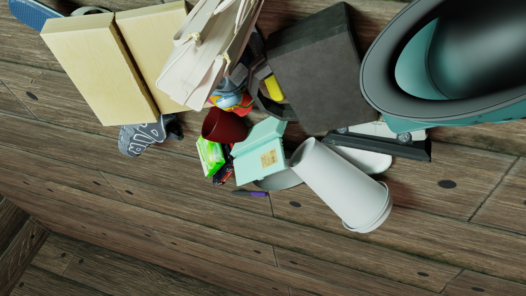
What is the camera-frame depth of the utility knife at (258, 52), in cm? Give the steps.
Opposite edges: (252, 29), (280, 101)
Physical size across the line of sight ≈ 14.1 cm
Apparent size = √((280 − 252)² + (101 − 29)²) = 77 px
Focal length ≈ 380 px
Depth = focal length × physical size / apparent size = 380 × 14.1 / 77 = 69.6 cm
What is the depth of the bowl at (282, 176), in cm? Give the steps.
Opposite edges: (252, 182), (303, 181)
Physical size across the line of sight ≈ 12.2 cm
Apparent size = √((303 − 252)² + (182 − 181)²) = 51 px
Depth = focal length × physical size / apparent size = 380 × 12.2 / 51 = 90.9 cm
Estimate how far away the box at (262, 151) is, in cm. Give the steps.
Opposite edges: (286, 121), (237, 185)
Physical size across the line of sight ≈ 17.9 cm
Apparent size = √((286 − 237)² + (185 − 121)²) = 81 px
Depth = focal length × physical size / apparent size = 380 × 17.9 / 81 = 84.0 cm
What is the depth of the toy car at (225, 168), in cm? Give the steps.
Opposite edges: (230, 144), (219, 186)
Physical size across the line of sight ≈ 11.6 cm
Apparent size = √((230 − 219)² + (186 − 144)²) = 43 px
Depth = focal length × physical size / apparent size = 380 × 11.6 / 43 = 102.5 cm
